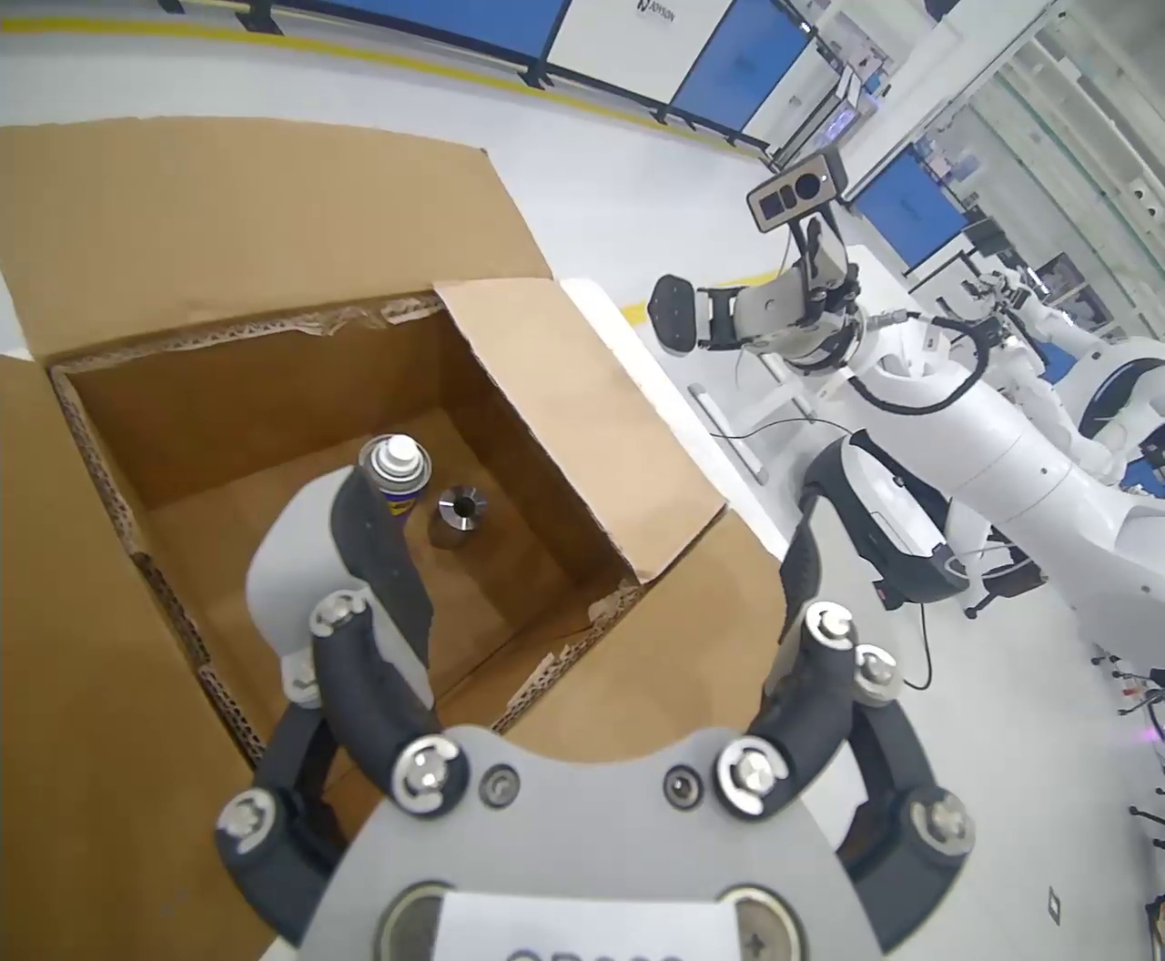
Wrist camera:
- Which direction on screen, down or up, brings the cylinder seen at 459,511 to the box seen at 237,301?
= up
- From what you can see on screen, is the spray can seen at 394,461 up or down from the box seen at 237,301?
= down
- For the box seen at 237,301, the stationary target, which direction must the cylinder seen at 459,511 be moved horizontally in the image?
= left
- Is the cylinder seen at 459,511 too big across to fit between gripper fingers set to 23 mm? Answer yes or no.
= yes
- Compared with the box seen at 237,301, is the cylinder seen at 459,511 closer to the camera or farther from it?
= farther
